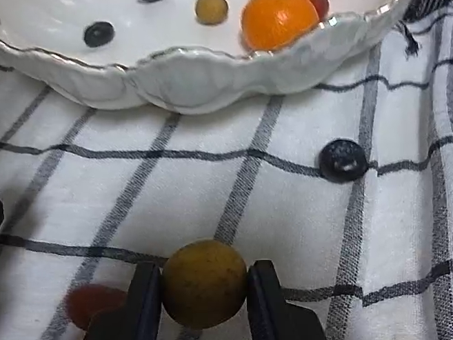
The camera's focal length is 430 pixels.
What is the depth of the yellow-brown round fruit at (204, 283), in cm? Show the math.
Actual span ≈ 2.5 cm
Opposite edges: (204, 240), (204, 328)
Span in pixels = 328 - 240 = 88 px
Distance from the camera = focal length × actual span / span in pixels = 430 × 2.5 / 88 = 12.2 cm
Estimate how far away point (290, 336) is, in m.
0.084
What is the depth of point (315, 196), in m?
0.184
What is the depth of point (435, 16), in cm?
25.3
